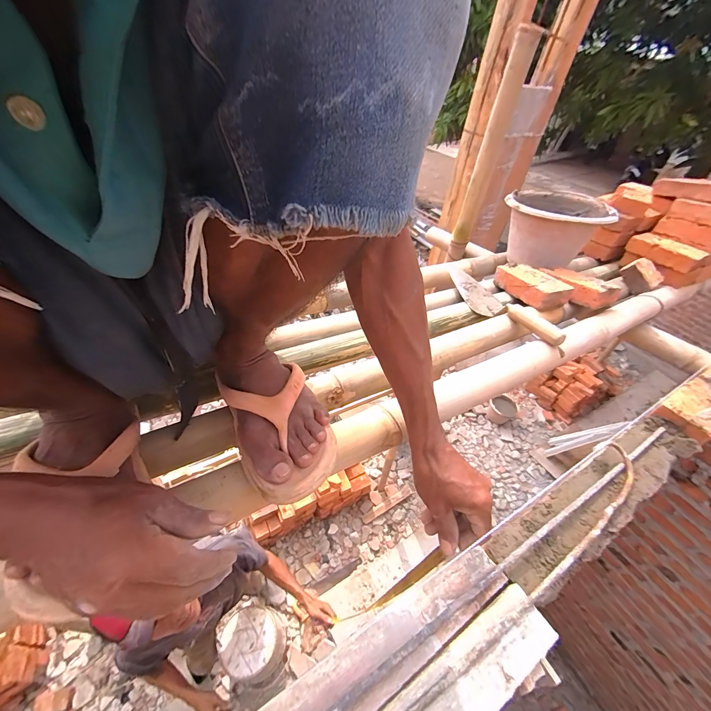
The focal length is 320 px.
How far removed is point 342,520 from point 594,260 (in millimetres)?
2084

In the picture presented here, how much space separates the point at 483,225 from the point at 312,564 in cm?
217.6

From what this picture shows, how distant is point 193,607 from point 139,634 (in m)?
0.142

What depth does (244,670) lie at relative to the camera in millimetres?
1404

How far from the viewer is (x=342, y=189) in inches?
4.75

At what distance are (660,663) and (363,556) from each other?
4.688 ft

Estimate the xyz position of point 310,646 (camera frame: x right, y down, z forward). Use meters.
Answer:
(-0.246, 1.579, 1.712)

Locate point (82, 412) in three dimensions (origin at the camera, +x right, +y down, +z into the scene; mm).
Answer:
(-264, 55, 305)

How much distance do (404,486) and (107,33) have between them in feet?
8.567

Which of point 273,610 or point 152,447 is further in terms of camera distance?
point 273,610

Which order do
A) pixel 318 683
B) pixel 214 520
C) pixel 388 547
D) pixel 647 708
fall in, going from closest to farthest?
1. pixel 214 520
2. pixel 318 683
3. pixel 647 708
4. pixel 388 547

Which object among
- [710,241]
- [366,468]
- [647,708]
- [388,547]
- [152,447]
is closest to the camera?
[152,447]

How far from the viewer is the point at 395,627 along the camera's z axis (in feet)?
1.109

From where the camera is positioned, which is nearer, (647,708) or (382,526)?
(647,708)

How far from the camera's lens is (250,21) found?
0.097 meters

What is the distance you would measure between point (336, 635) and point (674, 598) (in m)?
1.500

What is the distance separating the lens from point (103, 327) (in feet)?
0.804

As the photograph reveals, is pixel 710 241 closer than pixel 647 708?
Yes

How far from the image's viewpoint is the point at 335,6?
90 millimetres

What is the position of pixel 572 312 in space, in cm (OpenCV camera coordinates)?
(49.1, -9.8, 71.6)

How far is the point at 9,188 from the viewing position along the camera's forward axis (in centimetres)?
14.1

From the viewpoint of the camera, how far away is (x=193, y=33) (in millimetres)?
106

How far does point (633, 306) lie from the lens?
0.757 meters
